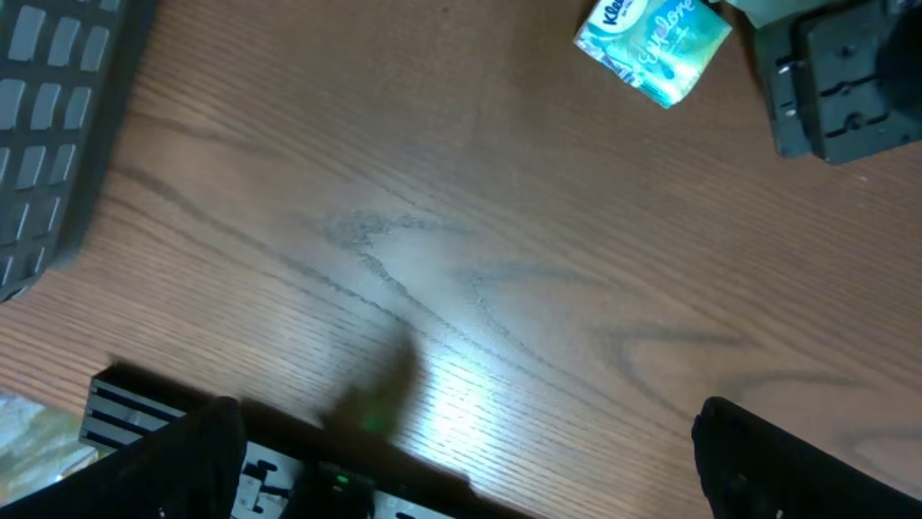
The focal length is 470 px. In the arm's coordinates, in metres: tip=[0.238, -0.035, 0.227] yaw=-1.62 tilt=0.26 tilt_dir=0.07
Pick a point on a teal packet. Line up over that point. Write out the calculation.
Teal packet: at (654, 38)
Going straight down, the gripper lands at: (472, 242)
Gap right in the picture ≈ 0.104 m
Gap up in the picture ≈ 0.126 m
Picture right, in the arm's axes = (cos(yaw), sin(yaw)) = (cos(-1.62), sin(-1.62)) = (-0.049, -0.999)
Picture up, in the arm's axes = (-sin(yaw), cos(yaw)) = (0.999, -0.049)
Move = gap right × picture right + gap up × picture up = 0.104 × (-0.049, -0.999) + 0.126 × (0.999, -0.049) = (0.121, -0.110) m
Goal = tip + move = (0.238, -0.035) + (0.121, -0.110) = (0.359, -0.145) m
Length of the move = √(0.121² + (-0.110)²) = 0.164 m
Lined up before moving (within 0.02 m)? 0.164 ≥ 0.02, so no
